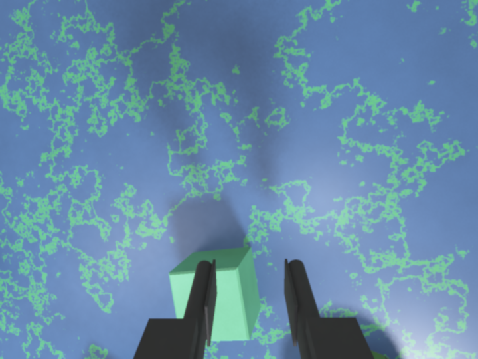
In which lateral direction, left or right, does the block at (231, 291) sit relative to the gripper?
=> left
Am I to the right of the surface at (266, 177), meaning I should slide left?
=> No.
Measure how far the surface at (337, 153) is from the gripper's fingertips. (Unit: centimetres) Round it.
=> The gap is 10 centimetres.
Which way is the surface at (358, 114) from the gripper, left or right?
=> Right for the surface at (358, 114).
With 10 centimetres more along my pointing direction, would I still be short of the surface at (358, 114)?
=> No.
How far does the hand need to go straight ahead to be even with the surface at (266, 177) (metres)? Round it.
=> Roughly 0.07 metres ahead of the tips.
